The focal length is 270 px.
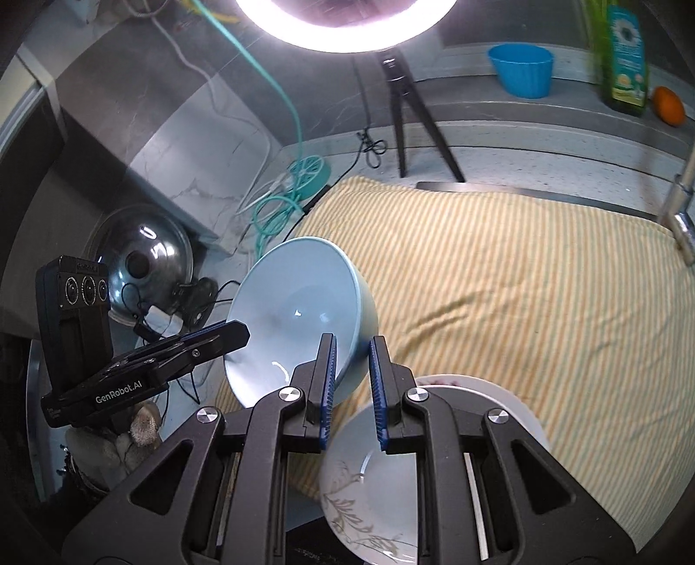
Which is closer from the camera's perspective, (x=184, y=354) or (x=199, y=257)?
(x=184, y=354)

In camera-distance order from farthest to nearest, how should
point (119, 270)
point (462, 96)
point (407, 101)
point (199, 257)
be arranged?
point (199, 257), point (119, 270), point (462, 96), point (407, 101)

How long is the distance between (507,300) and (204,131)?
0.63m

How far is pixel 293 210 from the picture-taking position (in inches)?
21.19

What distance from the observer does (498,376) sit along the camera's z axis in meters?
0.21

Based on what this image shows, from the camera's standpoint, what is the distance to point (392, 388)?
83 mm

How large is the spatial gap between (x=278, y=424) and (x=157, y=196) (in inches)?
23.39

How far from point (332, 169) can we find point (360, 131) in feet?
0.34

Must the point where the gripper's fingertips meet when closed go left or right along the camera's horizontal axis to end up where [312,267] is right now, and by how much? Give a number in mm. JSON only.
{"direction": "left", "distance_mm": 24}

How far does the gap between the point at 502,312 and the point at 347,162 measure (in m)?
0.44

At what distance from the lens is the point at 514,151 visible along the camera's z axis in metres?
0.35

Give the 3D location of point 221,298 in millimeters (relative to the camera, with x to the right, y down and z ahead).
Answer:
(-272, 50, 526)

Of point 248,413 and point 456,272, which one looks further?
point 456,272

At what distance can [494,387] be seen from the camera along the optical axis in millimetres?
182

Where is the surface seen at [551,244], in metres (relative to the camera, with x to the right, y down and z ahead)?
(0.222, -0.034, 0.232)

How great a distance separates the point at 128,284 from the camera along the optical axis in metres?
0.45

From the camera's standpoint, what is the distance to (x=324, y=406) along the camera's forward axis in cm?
7.4

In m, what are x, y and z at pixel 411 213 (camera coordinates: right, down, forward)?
(0.084, -0.083, 0.346)

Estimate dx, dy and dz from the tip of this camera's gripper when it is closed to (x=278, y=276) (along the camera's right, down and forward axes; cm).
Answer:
(-4.9, -3.6, 4.9)

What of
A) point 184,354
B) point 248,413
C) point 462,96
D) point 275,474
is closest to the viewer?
point 275,474

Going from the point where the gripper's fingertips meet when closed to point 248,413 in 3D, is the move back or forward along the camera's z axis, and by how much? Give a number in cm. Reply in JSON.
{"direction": "back", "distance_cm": 5.7}

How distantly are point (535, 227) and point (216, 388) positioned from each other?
1.808 ft

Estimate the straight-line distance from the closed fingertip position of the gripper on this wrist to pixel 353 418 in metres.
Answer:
0.11

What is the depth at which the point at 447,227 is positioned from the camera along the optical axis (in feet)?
1.01

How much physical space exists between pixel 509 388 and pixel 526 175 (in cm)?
30.5

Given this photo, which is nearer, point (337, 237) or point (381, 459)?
point (381, 459)

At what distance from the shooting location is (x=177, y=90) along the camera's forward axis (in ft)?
1.24
